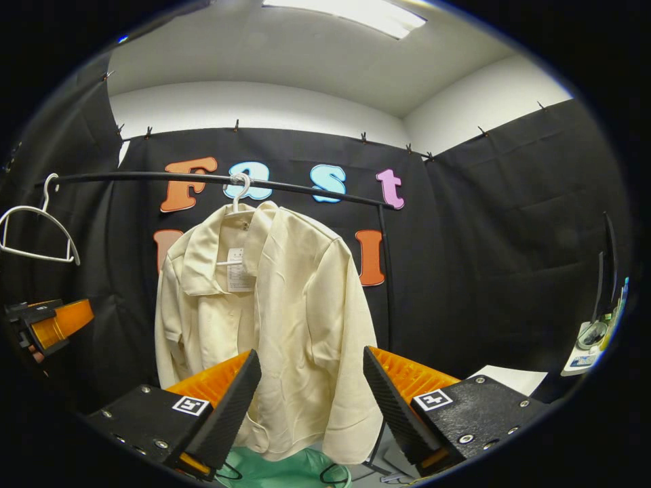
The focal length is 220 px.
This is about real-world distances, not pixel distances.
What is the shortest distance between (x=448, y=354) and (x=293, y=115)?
257.3cm

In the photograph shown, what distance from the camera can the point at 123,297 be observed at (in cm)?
64.4

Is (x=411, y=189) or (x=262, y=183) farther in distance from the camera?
(x=411, y=189)

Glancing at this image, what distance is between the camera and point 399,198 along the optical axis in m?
1.254

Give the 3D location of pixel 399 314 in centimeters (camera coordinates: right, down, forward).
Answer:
(41.3, 43.7, 108.9)

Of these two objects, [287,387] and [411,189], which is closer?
[287,387]

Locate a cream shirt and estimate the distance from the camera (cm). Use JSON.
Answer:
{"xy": [270, 325], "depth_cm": 30.0}

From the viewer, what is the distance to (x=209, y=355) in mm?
302

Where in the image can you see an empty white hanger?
(36,230)

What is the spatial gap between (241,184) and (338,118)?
2.110 metres

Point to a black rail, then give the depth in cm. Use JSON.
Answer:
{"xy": [304, 189], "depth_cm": 47.6}

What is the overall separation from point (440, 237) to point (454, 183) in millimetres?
436

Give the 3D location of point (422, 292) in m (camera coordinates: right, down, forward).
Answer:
(0.585, 0.320, 1.170)

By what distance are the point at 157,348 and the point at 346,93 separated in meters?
2.825

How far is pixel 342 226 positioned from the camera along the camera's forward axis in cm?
111.6

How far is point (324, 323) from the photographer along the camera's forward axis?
12.26 inches

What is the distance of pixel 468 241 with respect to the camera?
1134 mm

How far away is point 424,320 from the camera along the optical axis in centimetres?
113.9

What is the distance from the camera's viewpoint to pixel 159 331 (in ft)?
1.044

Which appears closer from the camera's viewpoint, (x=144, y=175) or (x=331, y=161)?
(x=144, y=175)
